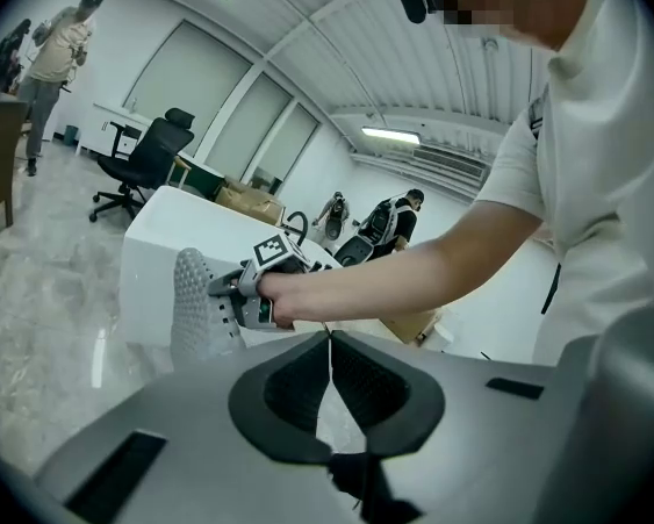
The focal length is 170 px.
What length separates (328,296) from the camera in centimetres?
23.2

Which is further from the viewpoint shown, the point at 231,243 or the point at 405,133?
the point at 405,133

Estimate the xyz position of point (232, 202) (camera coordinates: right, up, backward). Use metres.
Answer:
(-1.139, 0.702, -1.908)

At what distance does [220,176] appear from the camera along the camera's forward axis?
240.8 cm

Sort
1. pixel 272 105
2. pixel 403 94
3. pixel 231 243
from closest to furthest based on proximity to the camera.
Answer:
1. pixel 231 243
2. pixel 403 94
3. pixel 272 105

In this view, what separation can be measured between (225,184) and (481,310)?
460.1 centimetres

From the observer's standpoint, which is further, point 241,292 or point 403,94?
point 403,94

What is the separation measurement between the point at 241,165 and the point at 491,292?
16.584 ft

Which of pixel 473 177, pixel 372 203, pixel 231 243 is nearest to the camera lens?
pixel 231 243

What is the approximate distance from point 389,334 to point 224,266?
7.336 ft

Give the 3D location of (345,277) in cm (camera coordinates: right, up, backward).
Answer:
(2.5, -2.1, -24.0)

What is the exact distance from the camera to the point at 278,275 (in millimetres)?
259

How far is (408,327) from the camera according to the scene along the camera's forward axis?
7.330 ft

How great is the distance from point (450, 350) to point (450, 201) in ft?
8.83

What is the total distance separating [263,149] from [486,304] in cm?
487.4

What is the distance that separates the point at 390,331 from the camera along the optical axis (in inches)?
91.95

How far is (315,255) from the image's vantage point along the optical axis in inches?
58.25

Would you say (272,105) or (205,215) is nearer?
(205,215)

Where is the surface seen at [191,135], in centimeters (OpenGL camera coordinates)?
(-136.9, 123.5, -124.1)

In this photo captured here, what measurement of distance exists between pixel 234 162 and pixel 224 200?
1.53 metres

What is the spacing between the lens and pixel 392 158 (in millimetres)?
3399

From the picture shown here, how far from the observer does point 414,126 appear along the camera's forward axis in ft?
7.18

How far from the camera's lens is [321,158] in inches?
149.20
